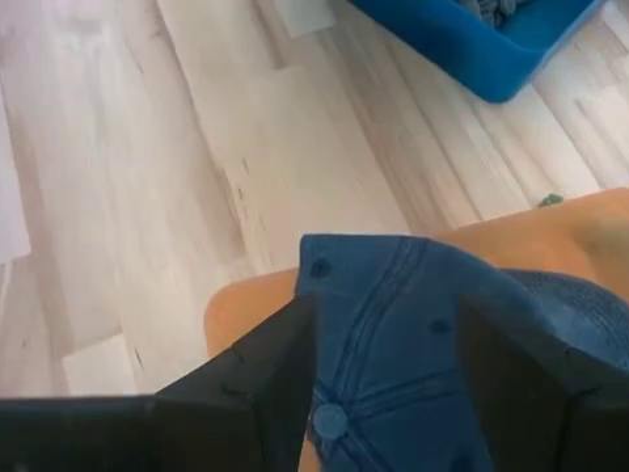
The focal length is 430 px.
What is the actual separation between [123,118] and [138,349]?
177mm

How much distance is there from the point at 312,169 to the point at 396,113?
8.0cm

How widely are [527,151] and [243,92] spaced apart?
0.22 metres

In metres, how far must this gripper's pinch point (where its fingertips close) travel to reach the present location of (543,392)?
0.05

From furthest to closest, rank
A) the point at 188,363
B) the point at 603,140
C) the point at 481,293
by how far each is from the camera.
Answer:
1. the point at 603,140
2. the point at 188,363
3. the point at 481,293

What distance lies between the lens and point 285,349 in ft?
0.24

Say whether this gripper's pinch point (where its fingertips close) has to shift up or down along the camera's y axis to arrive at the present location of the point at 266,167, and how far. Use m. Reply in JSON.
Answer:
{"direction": "up", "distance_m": 0.070}

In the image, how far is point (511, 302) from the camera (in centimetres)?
18.1

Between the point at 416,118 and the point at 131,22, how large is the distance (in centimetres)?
25.3

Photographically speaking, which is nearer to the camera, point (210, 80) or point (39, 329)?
point (39, 329)

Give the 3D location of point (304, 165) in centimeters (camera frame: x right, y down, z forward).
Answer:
(-0.6, -5.2, 31.6)

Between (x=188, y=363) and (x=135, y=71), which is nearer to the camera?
(x=188, y=363)

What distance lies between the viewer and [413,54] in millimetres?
343

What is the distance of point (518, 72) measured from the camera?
276 mm

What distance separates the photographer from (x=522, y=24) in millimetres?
346

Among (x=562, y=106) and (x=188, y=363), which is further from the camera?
(x=562, y=106)

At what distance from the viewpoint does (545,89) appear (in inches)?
12.71

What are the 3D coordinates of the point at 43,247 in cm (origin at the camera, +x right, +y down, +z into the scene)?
(-18.6, 0.8, 31.0)

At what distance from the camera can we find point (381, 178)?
308 mm

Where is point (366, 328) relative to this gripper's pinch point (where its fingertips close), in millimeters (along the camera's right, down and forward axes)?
(4, 23, 88)

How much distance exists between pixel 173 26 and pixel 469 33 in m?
0.24

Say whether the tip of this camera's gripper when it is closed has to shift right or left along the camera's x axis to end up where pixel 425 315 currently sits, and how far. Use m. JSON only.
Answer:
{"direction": "right", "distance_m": 0.031}

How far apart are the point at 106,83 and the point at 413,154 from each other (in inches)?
9.82

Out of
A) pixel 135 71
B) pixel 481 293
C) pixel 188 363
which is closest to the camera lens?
pixel 481 293

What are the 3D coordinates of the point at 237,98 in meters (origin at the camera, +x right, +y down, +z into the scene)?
(-0.059, -0.107, 0.340)

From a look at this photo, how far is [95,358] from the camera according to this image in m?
0.28

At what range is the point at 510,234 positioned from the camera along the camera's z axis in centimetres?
24.6
